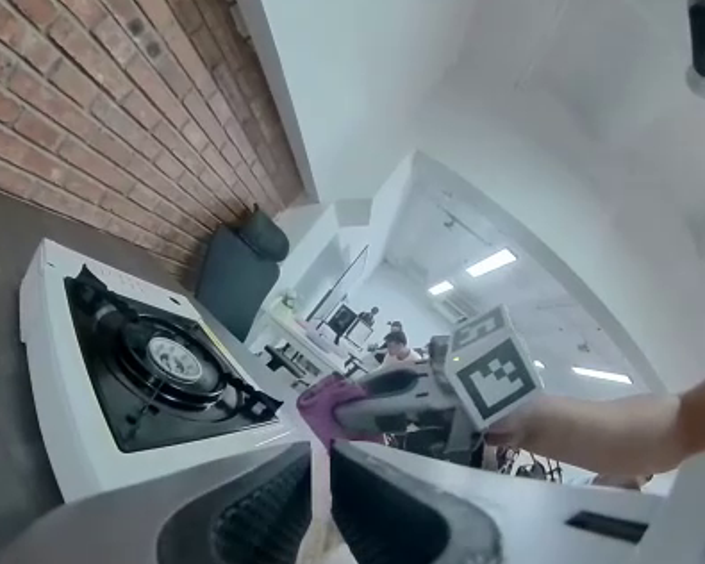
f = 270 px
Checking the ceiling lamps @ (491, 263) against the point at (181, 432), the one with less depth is the point at (181, 432).
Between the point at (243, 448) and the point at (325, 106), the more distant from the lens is the point at (325, 106).
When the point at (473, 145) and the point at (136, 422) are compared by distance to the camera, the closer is the point at (136, 422).
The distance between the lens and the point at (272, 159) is 109.9 cm.
